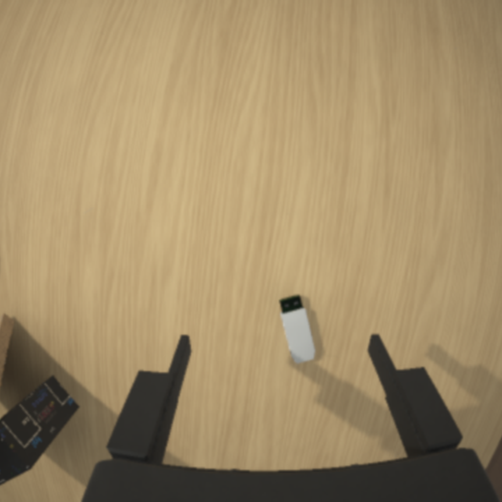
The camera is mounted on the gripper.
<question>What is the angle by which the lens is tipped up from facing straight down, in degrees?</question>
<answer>Approx. 6 degrees.</answer>
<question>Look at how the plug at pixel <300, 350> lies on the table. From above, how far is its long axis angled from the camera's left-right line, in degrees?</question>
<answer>Approx. 75 degrees.</answer>
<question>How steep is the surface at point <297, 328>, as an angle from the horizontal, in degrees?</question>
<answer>Approx. 0 degrees.</answer>
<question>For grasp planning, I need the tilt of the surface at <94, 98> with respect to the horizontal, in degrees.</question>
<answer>Approx. 0 degrees.</answer>
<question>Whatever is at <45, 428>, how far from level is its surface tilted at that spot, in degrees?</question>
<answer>Approx. 90 degrees.</answer>
